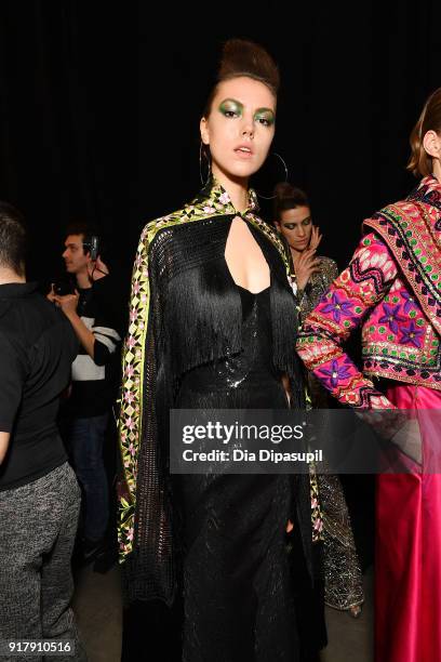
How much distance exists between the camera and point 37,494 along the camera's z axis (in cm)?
154

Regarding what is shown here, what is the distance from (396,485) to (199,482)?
420 millimetres

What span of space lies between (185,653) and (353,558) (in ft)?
3.50

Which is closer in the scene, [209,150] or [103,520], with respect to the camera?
[209,150]

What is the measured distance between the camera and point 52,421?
1622 millimetres

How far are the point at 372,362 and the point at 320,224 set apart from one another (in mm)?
1430

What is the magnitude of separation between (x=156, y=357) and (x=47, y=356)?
336mm

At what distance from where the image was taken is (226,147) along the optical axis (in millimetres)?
1407

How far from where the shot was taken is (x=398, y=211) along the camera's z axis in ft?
4.04

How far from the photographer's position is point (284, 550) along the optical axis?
4.73 feet

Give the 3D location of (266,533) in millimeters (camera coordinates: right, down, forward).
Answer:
(104, 461, 1405)

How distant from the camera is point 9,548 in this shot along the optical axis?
1499 mm

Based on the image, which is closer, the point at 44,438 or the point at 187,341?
the point at 187,341

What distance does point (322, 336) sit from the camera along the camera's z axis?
49.4 inches

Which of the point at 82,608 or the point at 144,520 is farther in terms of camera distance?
the point at 82,608

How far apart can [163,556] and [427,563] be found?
1.84ft

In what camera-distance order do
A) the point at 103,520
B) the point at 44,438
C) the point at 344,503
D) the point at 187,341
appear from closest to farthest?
1. the point at 187,341
2. the point at 44,438
3. the point at 344,503
4. the point at 103,520

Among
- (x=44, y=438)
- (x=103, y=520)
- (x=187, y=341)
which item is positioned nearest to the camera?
(x=187, y=341)

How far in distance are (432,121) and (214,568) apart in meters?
1.06

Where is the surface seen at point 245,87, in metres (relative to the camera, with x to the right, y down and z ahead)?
(0.06, -0.55, 1.40)

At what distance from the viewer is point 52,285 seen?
8.16ft

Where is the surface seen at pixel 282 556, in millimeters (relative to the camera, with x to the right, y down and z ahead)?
(144, 522, 1431)

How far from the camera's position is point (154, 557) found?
1372 millimetres
